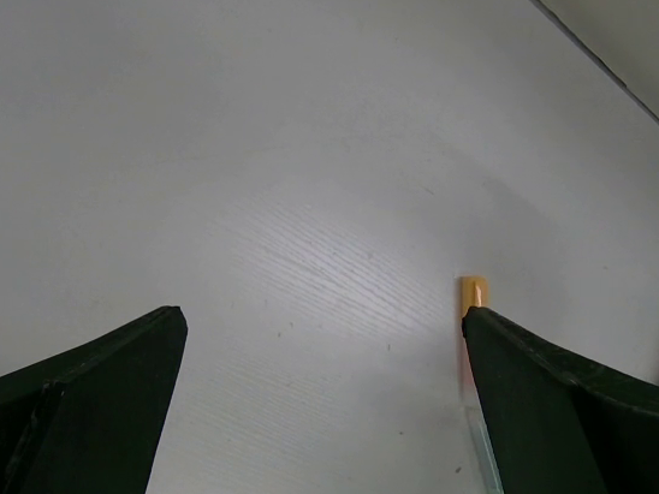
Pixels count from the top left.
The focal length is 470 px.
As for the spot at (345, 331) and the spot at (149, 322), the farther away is the spot at (345, 331).
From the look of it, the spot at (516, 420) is 107 millimetres from the camera.
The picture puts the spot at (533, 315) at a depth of 462 millimetres.
